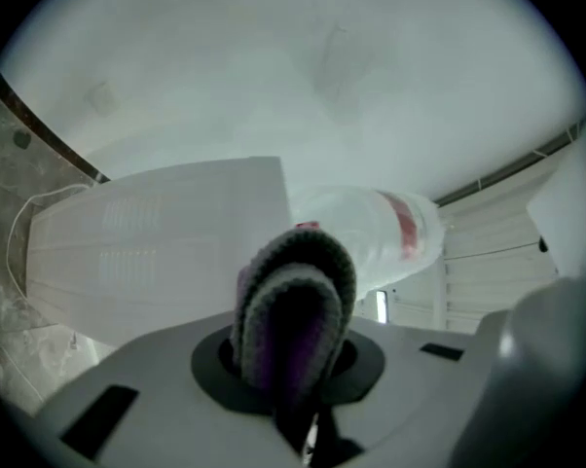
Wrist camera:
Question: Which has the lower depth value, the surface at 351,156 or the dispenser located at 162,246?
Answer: The dispenser located at 162,246 is the nearer one.

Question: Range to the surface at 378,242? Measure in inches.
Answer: Estimated at 9.5in.

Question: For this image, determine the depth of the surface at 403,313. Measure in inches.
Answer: Depth: 73.3in.

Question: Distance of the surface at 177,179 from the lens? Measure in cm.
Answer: Roughly 16.6cm from the viewpoint.

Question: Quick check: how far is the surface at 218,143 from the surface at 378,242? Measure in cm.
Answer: 53.5cm or so.

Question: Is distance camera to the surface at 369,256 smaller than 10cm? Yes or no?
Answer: No.

